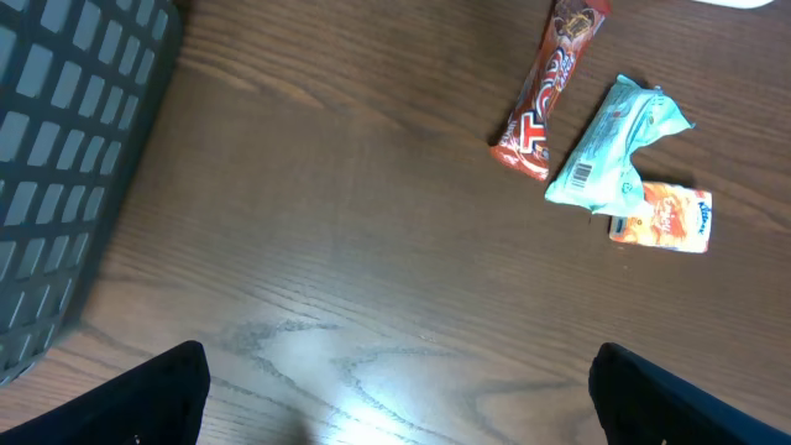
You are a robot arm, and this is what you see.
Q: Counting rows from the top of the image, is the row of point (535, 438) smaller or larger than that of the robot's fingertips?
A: larger
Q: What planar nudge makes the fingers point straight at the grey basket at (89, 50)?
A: 185 mm to the left / 61 mm up
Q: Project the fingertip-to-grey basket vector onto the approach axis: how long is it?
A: 188 mm
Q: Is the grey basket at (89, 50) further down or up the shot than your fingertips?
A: up
